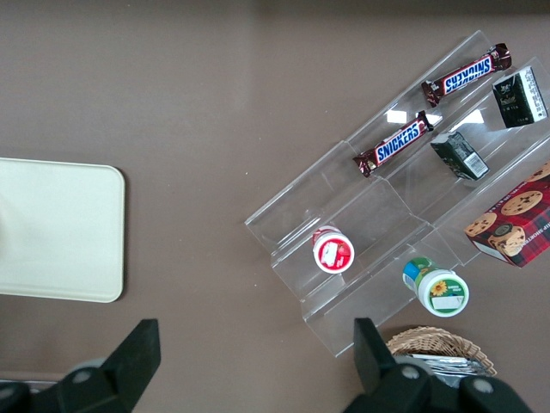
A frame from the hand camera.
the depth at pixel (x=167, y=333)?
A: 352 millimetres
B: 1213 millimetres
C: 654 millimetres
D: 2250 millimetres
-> C
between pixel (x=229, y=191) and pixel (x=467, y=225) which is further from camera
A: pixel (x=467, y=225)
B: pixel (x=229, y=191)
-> B
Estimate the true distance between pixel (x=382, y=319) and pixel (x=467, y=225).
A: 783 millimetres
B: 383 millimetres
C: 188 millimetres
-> C
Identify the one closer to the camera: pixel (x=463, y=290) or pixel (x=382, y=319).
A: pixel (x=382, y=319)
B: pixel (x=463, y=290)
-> B
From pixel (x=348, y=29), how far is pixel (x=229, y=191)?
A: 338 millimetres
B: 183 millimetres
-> A
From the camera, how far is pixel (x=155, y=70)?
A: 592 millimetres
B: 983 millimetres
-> A
